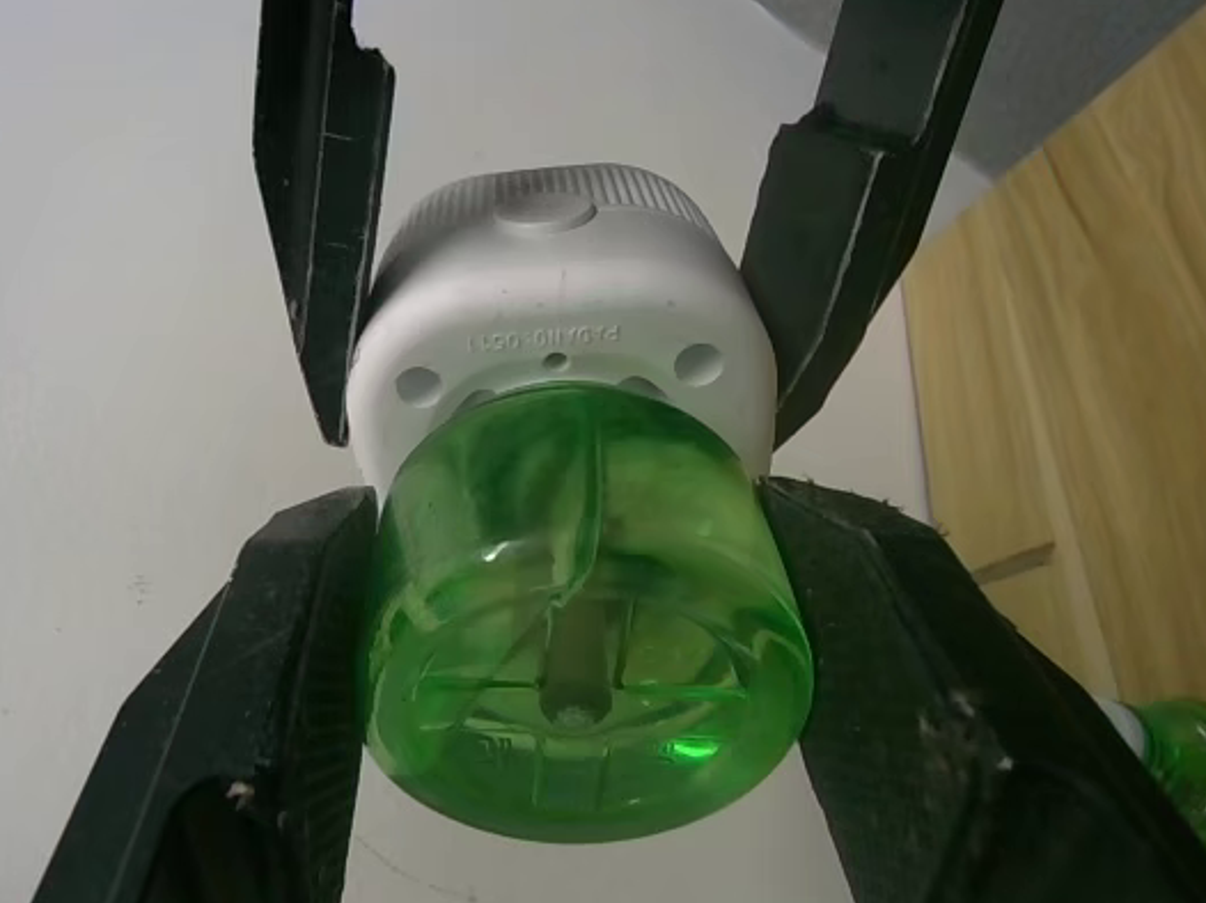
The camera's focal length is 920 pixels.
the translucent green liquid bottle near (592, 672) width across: 3.6 cm
